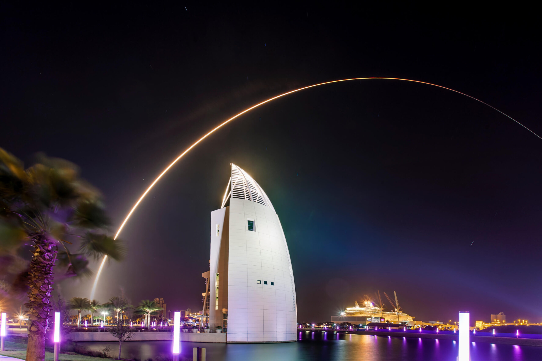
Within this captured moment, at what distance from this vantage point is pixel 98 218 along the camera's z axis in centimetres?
1370

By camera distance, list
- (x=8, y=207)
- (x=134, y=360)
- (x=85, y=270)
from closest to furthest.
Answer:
(x=8, y=207)
(x=85, y=270)
(x=134, y=360)

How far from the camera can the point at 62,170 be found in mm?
12727

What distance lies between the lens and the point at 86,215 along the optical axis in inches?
526

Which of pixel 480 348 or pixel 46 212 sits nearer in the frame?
pixel 46 212

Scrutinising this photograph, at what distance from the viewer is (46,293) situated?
12766mm

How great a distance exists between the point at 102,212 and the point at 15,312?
76.1 metres

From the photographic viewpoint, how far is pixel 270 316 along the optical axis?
35062mm

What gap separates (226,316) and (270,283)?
5.55 metres

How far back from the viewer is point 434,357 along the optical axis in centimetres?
2433

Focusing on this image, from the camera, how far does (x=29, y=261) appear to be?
44.4ft

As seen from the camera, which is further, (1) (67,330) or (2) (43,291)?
(1) (67,330)

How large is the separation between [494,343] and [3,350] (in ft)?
165

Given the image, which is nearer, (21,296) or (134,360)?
(21,296)

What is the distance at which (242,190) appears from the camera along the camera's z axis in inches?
1619

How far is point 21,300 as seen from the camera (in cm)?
1396

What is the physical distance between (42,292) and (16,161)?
471cm

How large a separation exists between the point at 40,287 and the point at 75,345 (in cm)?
1680

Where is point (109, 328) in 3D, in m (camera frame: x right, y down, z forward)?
(-13.57, 12.42, 29.75)

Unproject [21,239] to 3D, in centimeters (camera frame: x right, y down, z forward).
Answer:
(-799, 190, 1135)

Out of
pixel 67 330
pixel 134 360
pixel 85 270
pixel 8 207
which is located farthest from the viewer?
pixel 67 330

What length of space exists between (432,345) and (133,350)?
1200 inches

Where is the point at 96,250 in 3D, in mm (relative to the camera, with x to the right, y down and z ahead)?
(-6829, 2743, 13852)
